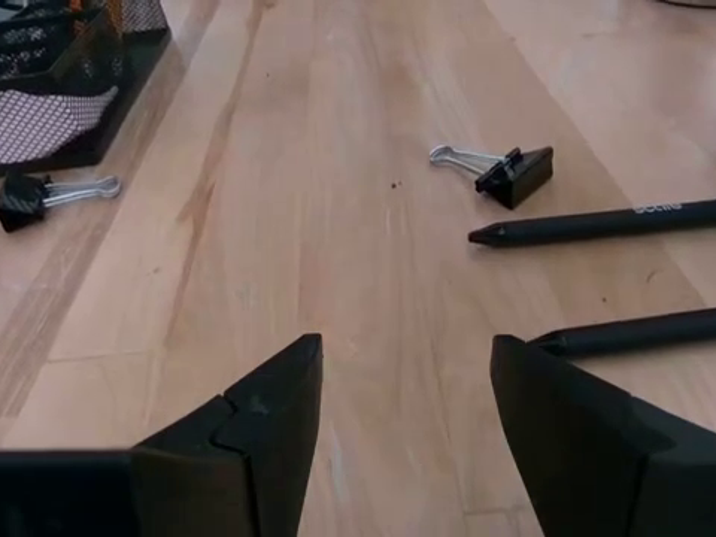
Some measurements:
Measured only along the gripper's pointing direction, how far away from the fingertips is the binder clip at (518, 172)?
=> 110 mm
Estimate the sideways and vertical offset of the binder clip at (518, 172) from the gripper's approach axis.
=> Right 56 mm; up 24 mm
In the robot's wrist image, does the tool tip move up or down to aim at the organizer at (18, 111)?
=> Up
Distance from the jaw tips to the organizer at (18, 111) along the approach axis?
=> 208 mm
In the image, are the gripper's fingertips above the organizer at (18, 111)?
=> No
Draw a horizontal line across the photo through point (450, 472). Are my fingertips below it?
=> No
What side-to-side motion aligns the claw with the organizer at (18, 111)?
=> Left 218 mm
